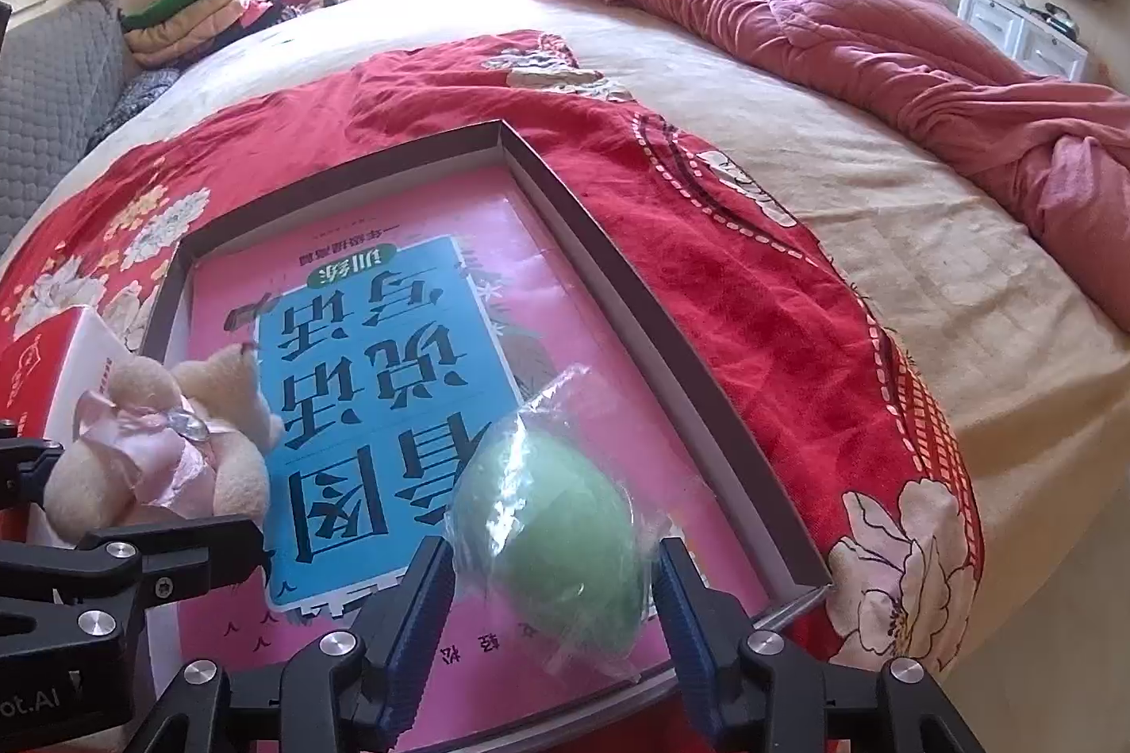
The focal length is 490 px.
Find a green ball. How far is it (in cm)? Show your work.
Position in the image: (542, 521)
Endpoints: (465, 469), (645, 607)
Size in pixels = √((645 − 465)² + (607 − 469)²) = 227 px
True size ≈ 5.6 cm
Distance = focal length × true size ÷ size in pixels = 490 × 5.6 ÷ 227 = 12.1 cm
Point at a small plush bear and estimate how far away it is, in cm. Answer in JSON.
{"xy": [167, 442], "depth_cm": 10.2}
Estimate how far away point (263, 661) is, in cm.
13.6
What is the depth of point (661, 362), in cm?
18.2
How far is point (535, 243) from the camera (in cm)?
23.9
